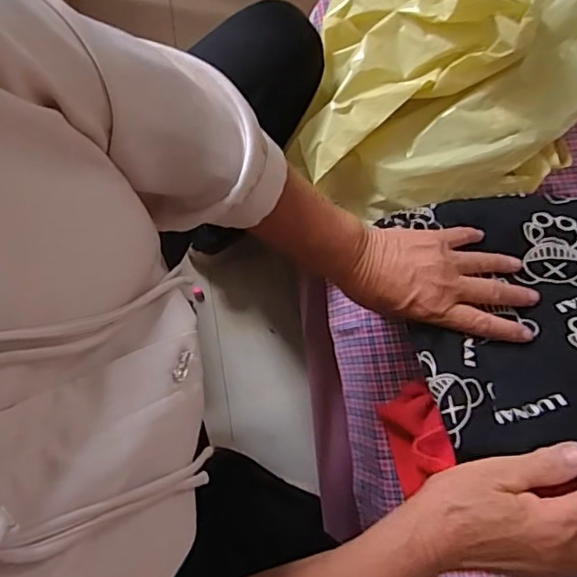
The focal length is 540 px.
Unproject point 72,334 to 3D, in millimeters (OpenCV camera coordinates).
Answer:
(-95, 20, 225)

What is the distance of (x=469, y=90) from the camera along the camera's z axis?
52.3 cm

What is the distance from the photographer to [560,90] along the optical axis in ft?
1.692

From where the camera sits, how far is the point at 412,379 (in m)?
0.537

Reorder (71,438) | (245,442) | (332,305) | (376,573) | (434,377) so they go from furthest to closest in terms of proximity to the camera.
(245,442) > (332,305) > (434,377) > (376,573) > (71,438)

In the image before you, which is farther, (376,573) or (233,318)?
(233,318)

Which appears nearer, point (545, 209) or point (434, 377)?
point (434, 377)

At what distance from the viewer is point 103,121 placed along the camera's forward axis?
0.265 meters

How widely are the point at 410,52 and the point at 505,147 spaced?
12.6 cm

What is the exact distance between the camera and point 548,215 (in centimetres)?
52.0

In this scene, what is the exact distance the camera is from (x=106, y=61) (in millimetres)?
260

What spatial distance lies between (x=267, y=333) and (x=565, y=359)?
0.541 metres

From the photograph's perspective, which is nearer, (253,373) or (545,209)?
(545,209)

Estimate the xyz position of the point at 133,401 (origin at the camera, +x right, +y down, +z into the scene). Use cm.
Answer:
(-7.4, 5.2, 24.9)

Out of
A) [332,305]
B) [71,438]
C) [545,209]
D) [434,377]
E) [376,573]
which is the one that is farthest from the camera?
[332,305]

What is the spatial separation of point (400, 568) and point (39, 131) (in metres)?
0.337

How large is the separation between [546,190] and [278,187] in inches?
11.71

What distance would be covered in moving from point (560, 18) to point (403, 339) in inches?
13.10

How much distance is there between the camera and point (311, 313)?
0.752m

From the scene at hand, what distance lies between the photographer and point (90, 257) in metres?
0.243

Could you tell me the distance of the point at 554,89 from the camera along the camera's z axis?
1.699ft

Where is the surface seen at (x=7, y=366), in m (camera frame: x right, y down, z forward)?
(-0.107, 0.029, 0.193)

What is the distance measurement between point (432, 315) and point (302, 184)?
154 mm
